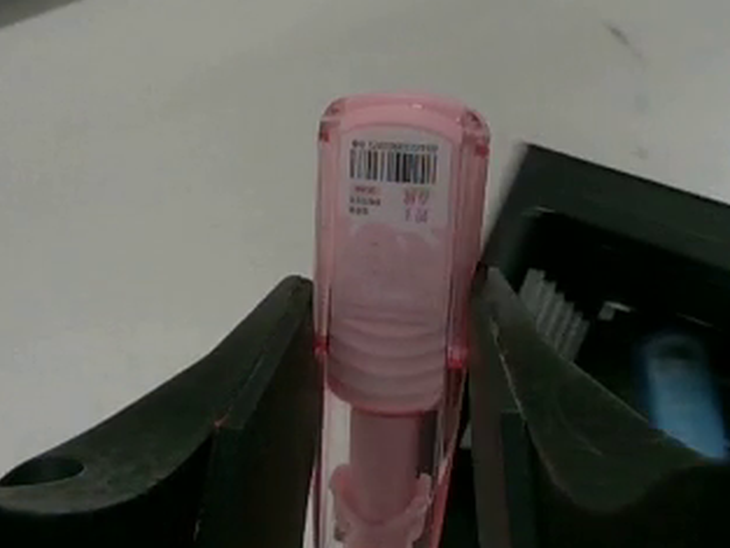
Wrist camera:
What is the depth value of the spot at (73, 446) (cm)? ~8.4cm
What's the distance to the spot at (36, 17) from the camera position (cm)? ~51.1cm
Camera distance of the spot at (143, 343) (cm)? ~42.3cm
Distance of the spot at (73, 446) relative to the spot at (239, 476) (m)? ~0.015m
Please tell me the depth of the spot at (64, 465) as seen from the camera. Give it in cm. ~7.9cm
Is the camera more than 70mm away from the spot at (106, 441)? Yep
